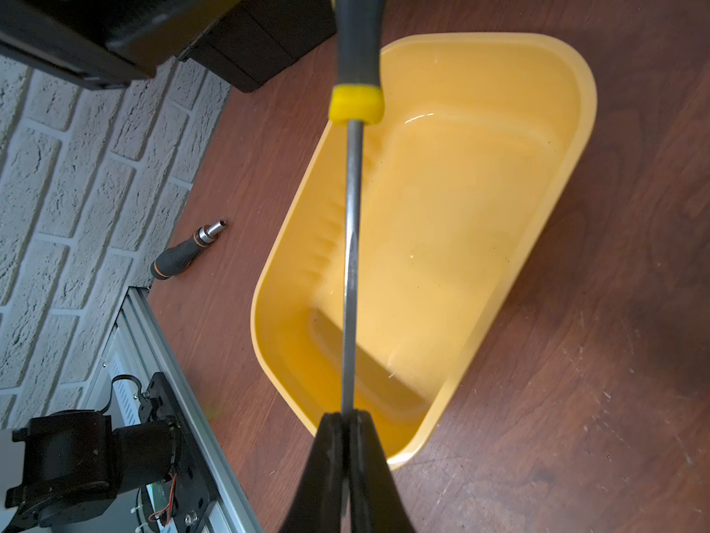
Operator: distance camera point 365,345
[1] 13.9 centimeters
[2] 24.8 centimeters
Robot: 2
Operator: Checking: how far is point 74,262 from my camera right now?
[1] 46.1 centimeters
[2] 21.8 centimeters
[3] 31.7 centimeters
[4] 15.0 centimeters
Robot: 1
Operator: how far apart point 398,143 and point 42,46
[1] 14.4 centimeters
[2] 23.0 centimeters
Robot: 2
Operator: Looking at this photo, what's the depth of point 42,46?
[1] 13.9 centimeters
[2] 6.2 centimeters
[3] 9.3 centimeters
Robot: 2
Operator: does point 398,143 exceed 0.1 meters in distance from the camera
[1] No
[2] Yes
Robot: 2
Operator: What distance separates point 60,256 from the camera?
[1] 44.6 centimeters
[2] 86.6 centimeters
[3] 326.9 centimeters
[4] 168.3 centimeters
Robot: 1
